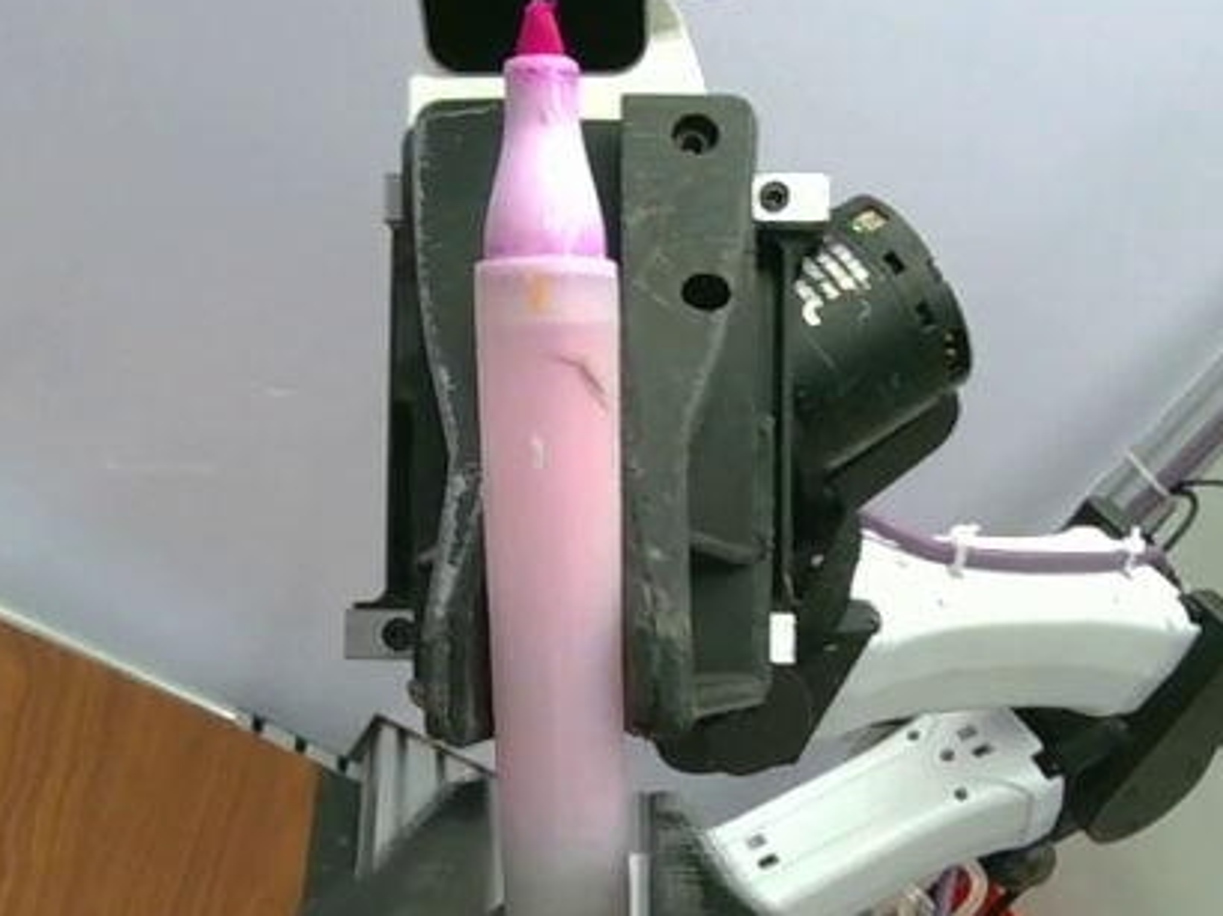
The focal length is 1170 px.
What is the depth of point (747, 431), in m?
0.18
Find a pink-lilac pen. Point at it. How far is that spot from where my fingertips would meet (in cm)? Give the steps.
Where the fingertips would meet: at (563, 813), depth ~ 14.8 cm
Pink-lilac pen: at (553, 523), depth ~ 11.8 cm
Forward = object depth - fingertip depth = 11.8 - 14.8 = -3.0 cm
Right of the fingertips ~ 0.1 cm
Down from the fingertips ~ -3.4 cm
Straight-line distance = sqrt(forward**2 + right**2 + down**2) = sqrt((-3.0)**2 + 0.1**2 + (-3.4)**2) = 4.5 cm
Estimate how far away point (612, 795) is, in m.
0.12
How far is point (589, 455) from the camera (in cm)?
11.8
